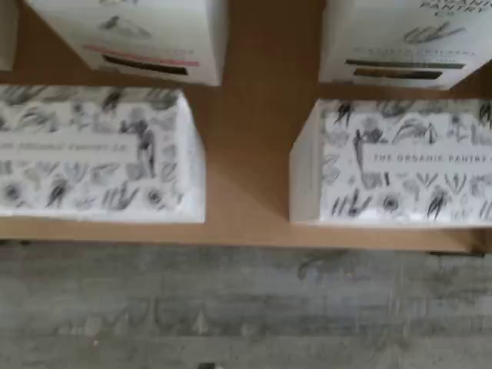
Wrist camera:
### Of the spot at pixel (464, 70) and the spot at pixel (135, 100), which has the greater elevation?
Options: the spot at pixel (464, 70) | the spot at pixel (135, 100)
the spot at pixel (135, 100)

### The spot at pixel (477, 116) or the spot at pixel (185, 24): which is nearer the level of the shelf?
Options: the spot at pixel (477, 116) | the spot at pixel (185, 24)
the spot at pixel (185, 24)

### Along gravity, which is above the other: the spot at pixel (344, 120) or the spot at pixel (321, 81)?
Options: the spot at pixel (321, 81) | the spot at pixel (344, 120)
the spot at pixel (344, 120)

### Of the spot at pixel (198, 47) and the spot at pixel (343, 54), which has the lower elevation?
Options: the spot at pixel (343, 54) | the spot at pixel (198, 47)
the spot at pixel (343, 54)

